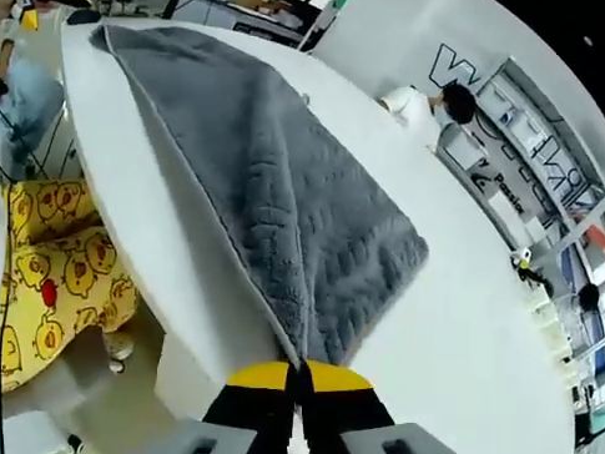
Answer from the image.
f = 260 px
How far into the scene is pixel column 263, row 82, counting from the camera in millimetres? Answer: Approximately 364 millimeters.
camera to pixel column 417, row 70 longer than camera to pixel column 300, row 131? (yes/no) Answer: Yes.
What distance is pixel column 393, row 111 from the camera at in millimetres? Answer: Approximately 1326 millimeters.
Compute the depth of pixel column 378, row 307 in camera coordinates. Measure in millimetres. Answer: Approximately 213 millimeters.
